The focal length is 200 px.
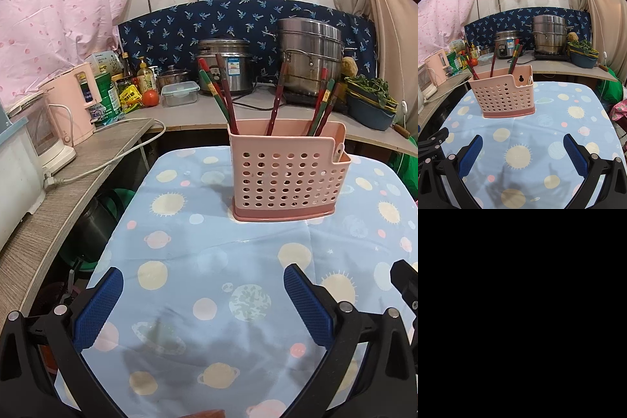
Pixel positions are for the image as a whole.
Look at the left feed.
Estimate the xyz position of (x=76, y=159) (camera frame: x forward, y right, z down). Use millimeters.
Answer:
(420, -345, -131)

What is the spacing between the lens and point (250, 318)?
0.681 ft

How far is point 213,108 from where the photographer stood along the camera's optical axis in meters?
0.627

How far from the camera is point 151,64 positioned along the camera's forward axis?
88.9cm

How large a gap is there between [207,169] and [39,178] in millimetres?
365

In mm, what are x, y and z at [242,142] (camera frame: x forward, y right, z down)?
(222, 40, -79)

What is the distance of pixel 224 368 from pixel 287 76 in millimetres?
867

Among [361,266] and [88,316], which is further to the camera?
[361,266]

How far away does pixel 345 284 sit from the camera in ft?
0.690

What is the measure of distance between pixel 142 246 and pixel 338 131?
0.368 meters

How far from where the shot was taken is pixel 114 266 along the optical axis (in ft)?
0.902

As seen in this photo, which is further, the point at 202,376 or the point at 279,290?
the point at 279,290

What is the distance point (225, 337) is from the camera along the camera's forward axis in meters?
0.194

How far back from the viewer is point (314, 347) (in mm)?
166

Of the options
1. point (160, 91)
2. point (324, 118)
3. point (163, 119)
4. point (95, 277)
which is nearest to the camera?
point (324, 118)

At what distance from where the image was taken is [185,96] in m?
0.658

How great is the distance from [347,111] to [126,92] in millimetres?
962
